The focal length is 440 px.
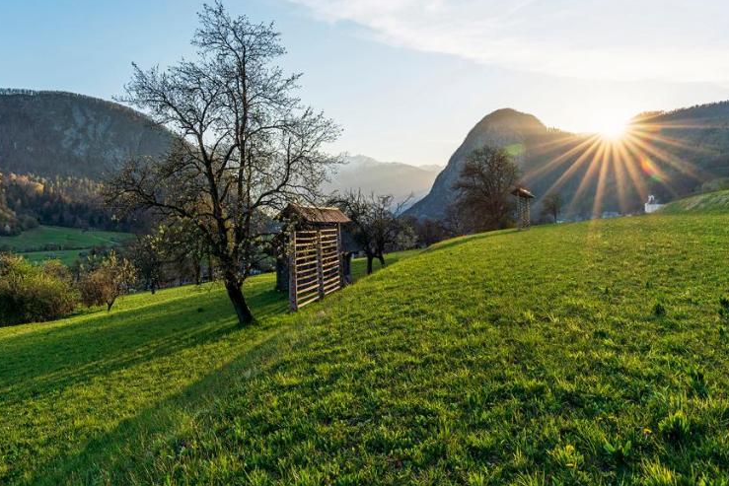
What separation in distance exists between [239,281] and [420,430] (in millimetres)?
13180

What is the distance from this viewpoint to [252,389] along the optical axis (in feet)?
23.2

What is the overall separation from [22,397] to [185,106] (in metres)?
10.0

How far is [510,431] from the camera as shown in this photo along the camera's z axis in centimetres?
493

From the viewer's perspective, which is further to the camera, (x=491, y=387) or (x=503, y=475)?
(x=491, y=387)

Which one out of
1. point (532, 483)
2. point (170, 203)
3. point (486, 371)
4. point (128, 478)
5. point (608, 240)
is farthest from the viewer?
point (608, 240)

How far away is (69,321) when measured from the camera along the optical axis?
26.1 meters

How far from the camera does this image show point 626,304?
30.2 ft

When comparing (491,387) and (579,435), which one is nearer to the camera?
(579,435)

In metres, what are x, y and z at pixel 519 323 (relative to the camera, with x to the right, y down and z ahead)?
(2.78, 1.40, 8.76)

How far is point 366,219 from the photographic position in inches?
1461

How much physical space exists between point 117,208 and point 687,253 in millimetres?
18430

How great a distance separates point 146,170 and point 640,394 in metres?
15.4

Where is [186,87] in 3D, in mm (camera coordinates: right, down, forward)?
(-6573, -5731, 14682)

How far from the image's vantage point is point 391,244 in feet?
158

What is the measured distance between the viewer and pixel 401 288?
14.5m

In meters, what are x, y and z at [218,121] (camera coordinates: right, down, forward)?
(-5.68, -4.69, 15.65)

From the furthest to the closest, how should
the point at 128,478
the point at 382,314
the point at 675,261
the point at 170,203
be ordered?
the point at 170,203
the point at 675,261
the point at 382,314
the point at 128,478

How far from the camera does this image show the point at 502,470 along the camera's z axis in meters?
4.30

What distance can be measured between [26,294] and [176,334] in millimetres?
21741

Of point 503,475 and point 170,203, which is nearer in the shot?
point 503,475

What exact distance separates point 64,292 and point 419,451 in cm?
3733

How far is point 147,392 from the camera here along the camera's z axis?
10.7 meters
